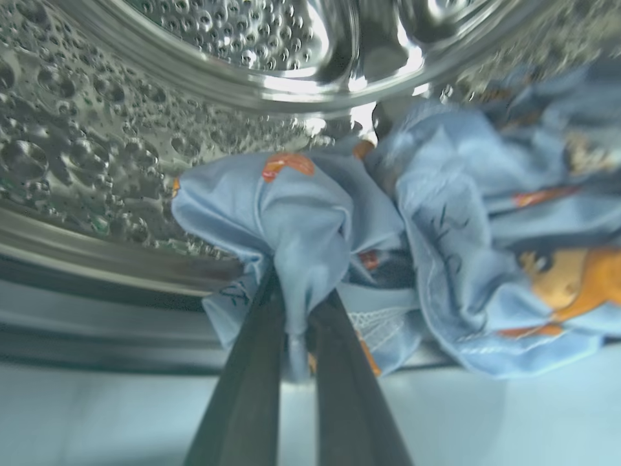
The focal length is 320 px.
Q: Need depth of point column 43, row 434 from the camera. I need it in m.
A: Point column 43, row 434 sits about 0.108m away.
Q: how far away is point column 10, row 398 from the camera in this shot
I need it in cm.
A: Somewhere near 10.4cm.
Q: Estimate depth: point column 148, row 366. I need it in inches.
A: Depth: 5.7in.
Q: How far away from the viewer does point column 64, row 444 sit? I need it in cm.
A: Approximately 11.2cm.
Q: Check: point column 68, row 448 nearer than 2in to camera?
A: no
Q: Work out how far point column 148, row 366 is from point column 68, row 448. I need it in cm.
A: 3.9cm
